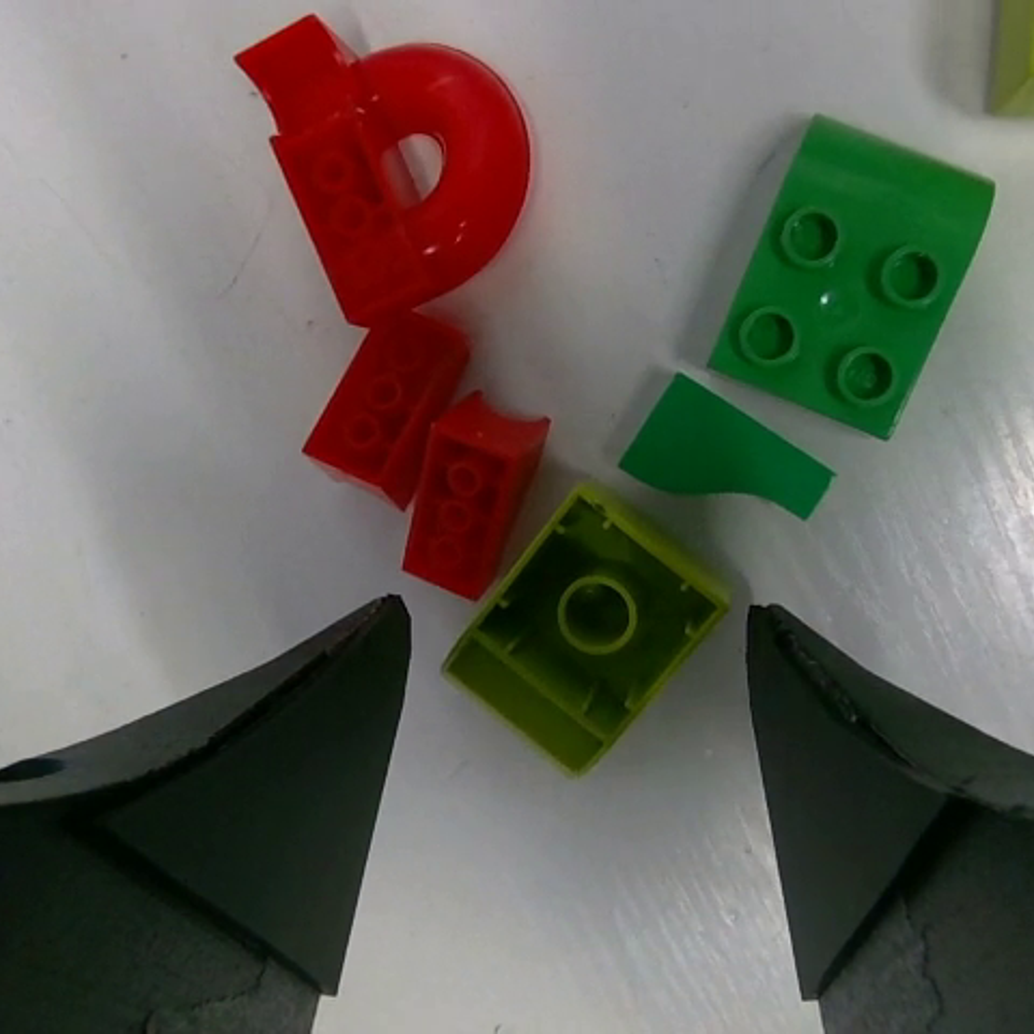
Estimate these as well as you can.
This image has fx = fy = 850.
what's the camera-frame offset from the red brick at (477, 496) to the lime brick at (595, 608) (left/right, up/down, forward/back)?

right: 21 millimeters, down: 19 millimeters, back: 3 millimeters

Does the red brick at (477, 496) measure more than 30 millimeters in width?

no

